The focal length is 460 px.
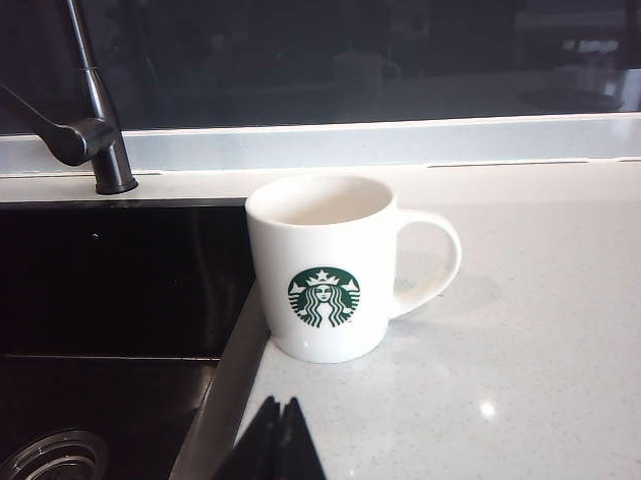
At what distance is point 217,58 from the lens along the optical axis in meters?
0.57

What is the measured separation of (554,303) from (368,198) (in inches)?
6.01

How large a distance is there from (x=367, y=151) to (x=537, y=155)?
208 mm

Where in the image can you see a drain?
[52, 458]

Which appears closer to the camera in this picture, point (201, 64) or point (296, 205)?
point (296, 205)

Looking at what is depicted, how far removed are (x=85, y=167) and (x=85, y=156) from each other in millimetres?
126

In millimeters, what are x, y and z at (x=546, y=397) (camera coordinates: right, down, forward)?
(117, 81, 239)

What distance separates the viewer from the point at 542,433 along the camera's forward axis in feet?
0.72

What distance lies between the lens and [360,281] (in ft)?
0.77

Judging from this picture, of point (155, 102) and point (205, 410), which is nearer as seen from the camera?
point (205, 410)

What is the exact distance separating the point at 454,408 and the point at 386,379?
39mm

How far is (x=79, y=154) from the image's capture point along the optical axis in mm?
503

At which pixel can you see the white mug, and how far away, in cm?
(327,264), 22.2 cm

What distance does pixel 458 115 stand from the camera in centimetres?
57.2

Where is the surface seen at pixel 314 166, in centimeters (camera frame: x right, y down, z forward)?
(-0.7, -9.6, 59.8)

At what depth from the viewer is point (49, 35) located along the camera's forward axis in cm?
57.3

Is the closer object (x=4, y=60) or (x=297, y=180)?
(x=297, y=180)

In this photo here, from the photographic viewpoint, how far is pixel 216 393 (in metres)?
0.25

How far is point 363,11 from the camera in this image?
531 mm
